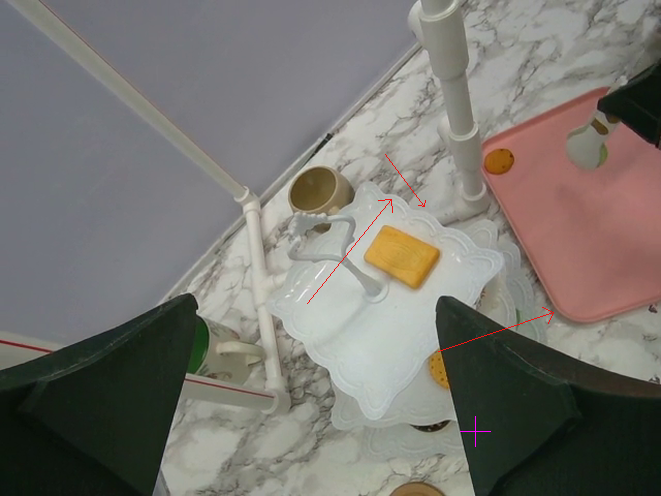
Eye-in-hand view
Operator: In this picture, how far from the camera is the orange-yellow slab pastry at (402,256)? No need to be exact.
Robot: 320 millimeters
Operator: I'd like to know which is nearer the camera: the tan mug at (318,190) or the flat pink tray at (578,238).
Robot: The flat pink tray
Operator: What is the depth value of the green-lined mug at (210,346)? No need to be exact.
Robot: 561 millimeters
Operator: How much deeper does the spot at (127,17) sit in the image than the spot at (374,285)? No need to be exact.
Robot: 184 millimeters
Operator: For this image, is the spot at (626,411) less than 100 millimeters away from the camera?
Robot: Yes
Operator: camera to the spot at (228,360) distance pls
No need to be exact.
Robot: 587 millimeters
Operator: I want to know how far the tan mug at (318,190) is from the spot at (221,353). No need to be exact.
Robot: 296 millimeters
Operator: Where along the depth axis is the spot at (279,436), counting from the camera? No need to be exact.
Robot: 580 millimeters
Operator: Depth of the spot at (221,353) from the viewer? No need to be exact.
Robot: 570 millimeters
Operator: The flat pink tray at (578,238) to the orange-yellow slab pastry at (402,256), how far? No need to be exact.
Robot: 328 millimeters
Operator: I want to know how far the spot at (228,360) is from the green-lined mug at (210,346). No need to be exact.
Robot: 41 millimeters
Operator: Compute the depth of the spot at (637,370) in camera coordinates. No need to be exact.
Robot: 439 millimeters
